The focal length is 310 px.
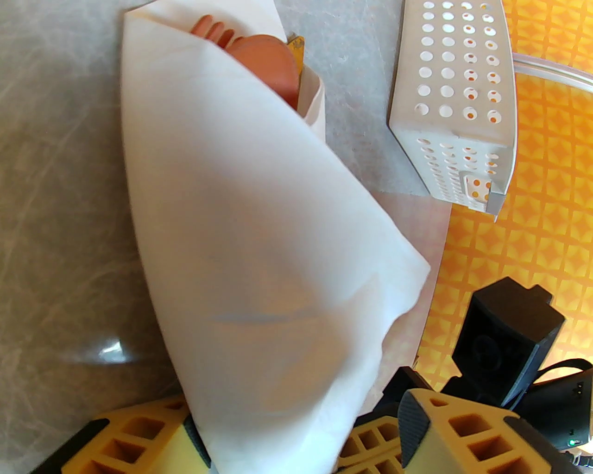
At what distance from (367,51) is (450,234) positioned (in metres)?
0.549

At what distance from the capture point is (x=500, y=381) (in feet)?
0.329

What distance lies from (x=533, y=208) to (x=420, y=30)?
52.9 cm

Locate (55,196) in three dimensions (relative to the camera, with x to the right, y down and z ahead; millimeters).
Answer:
(-50, -10, 48)

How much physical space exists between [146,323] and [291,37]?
107 mm

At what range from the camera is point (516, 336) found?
0.302ft

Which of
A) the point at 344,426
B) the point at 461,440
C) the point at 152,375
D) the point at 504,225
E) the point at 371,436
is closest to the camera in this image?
the point at 461,440

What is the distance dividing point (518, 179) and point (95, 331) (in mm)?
704

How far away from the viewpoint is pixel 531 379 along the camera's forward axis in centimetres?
10.3

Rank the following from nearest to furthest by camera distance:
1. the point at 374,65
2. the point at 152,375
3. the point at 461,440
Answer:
the point at 461,440 → the point at 152,375 → the point at 374,65

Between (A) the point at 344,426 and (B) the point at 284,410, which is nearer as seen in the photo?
(B) the point at 284,410

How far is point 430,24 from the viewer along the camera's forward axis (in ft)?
0.526

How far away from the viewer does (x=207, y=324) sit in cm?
6.4

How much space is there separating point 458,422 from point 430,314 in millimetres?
623

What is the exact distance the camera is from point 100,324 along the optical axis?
0.205 ft

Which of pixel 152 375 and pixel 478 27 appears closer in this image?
pixel 152 375

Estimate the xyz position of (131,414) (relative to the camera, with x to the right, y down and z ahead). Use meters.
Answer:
(-0.046, 0.046, 0.066)

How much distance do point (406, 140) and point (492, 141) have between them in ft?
0.208

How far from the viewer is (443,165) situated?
8.24 inches

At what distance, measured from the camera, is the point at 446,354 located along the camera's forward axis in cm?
60.5

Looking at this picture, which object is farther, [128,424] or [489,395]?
[489,395]

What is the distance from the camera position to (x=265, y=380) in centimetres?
7.1

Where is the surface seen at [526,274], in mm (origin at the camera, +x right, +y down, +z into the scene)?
(477, 57, 510)
